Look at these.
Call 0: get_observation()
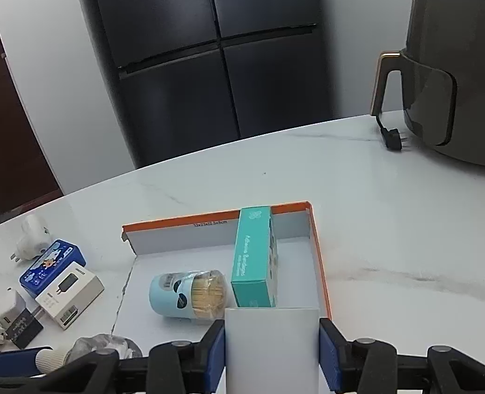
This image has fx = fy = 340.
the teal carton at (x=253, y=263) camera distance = 29 cm
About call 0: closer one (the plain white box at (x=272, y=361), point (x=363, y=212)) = the plain white box at (x=272, y=361)
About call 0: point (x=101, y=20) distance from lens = 116 cm
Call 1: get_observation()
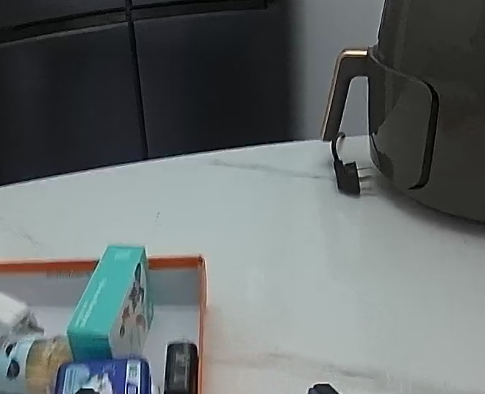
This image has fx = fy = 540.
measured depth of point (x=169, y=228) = 58 cm
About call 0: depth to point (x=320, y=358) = 11 cm
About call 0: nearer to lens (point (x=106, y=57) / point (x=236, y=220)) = point (x=236, y=220)
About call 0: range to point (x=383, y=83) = 54 cm
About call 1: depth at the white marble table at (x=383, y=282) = 49 cm
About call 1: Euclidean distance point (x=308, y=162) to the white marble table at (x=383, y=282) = 25 cm
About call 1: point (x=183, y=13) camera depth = 139 cm
